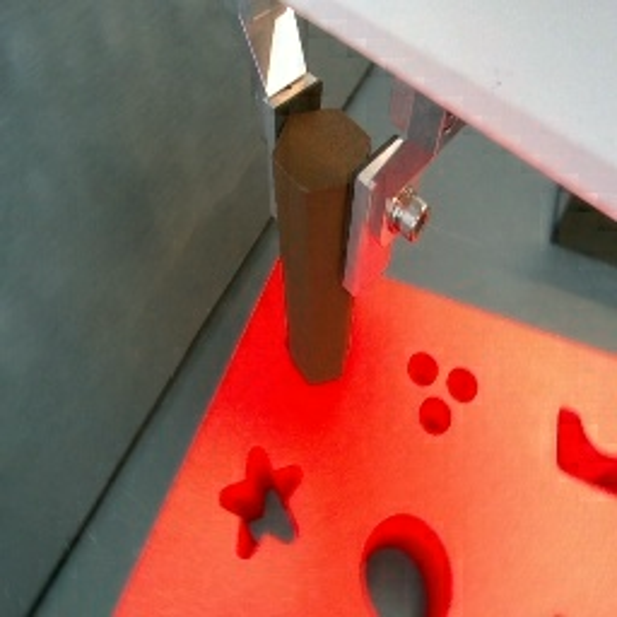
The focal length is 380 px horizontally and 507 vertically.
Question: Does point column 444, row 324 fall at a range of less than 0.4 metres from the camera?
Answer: yes

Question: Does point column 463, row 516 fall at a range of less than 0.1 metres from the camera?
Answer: no

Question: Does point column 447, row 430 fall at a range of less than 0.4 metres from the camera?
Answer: yes

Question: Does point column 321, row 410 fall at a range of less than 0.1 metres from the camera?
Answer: no

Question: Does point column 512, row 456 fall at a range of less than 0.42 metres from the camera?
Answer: yes

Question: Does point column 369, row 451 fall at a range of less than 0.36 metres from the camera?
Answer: yes

